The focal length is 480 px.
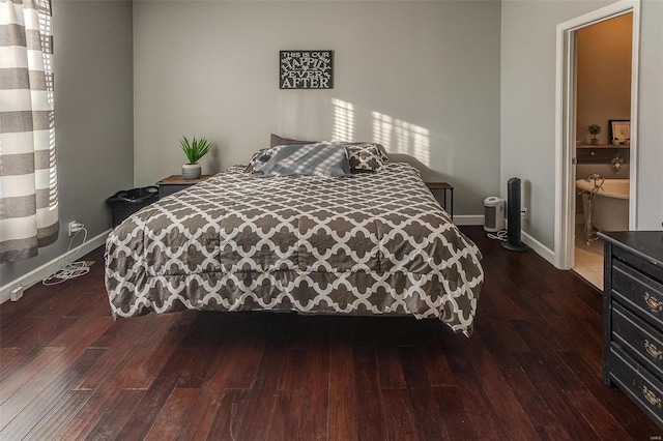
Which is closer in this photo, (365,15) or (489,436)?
(489,436)

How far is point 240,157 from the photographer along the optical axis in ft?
16.4

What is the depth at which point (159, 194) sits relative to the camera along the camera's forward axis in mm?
4488

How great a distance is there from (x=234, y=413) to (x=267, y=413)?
0.42ft

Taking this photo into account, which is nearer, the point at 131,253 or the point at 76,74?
the point at 131,253

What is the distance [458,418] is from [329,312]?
76 cm

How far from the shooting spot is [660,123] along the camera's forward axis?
2.50m

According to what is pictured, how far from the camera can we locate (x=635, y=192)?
2.68 metres

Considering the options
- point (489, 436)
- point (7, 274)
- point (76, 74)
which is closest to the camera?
point (489, 436)

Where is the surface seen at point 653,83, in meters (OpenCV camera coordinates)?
(1.70, -0.72, 2.54)

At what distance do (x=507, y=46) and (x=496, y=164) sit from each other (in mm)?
1150

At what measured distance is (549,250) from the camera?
12.4 ft

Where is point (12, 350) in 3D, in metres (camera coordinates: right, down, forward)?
(-1.56, 0.64, 2.36)

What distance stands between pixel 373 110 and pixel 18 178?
3180mm

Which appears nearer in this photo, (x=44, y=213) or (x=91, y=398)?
(x=91, y=398)

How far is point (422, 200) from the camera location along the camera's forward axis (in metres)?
2.76

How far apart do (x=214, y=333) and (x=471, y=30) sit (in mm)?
3908

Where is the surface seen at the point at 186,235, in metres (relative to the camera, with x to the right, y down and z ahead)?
(-0.70, 0.07, 2.34)

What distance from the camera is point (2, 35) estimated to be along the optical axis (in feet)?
9.02

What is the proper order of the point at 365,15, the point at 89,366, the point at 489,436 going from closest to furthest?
the point at 489,436, the point at 89,366, the point at 365,15

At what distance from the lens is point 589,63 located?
16.1 ft

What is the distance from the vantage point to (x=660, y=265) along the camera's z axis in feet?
5.23

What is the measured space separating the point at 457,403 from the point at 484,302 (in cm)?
119
